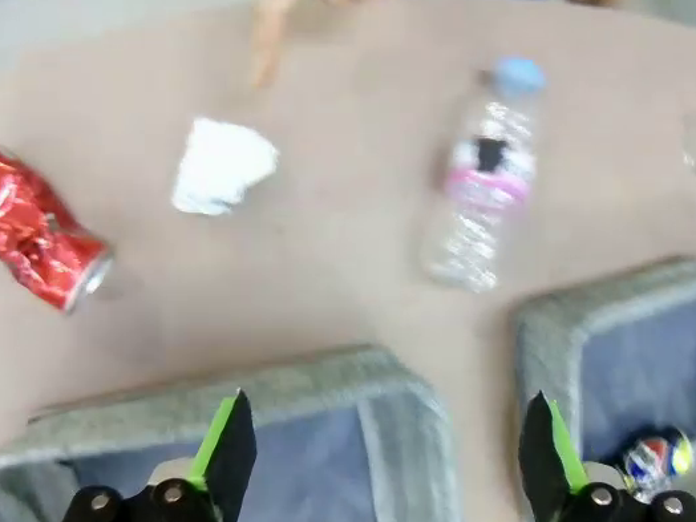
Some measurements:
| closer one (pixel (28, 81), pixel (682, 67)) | pixel (28, 81) |
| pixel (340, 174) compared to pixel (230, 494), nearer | pixel (230, 494) |
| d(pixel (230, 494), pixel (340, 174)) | 24.9cm |
